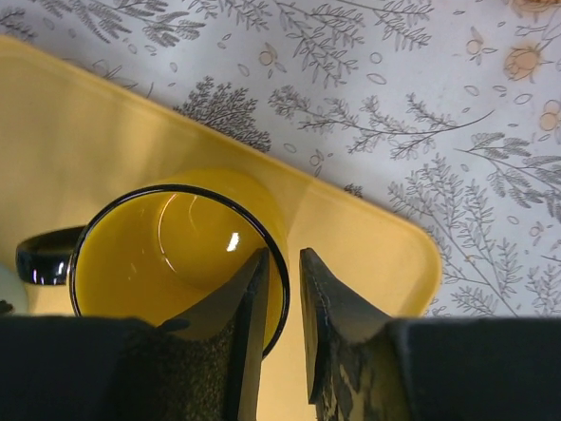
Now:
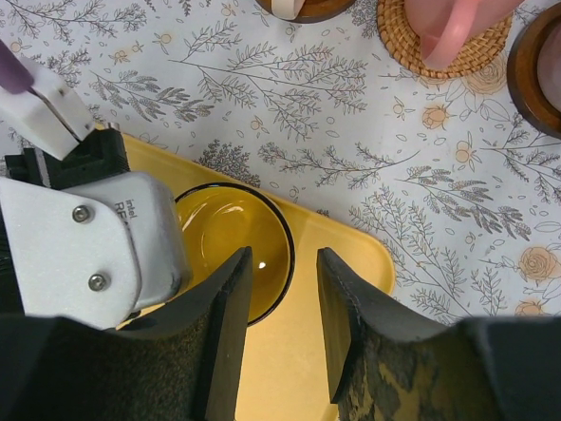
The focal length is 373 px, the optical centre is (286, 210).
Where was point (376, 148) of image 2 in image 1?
[435, 104]
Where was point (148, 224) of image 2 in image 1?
moved
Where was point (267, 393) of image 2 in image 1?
[270, 397]
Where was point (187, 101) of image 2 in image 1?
[164, 13]
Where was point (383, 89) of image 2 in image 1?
[456, 15]
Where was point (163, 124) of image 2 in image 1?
[128, 47]
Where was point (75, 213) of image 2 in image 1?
moved
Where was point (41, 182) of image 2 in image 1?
moved
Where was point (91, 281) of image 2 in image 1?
moved
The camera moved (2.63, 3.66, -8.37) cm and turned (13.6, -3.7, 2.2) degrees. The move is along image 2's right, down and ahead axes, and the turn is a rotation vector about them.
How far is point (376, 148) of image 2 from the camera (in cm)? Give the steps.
In image 1: (435, 104)
Lens distortion: small
Corrected for the turn = (435, 104) rotated by (-13.6, 3.7, -2.2) degrees = (455, 188)
Shift in x = 455 - 376 = 79 px
Pixels from centre = 455 - 286 = 169 px
Depth = (focal length * move right - pixels from centre * move ahead) / shift = (373 * 2.63 - 169 * (-8.37)) / 79 = (980.99 - (-1414.53)) / 79 = 2395.52 / 79 = 30.3 cm
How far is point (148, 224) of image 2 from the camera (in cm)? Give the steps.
In image 1: it moved, so can't triangulate
Estimated depth: about 10.8 cm
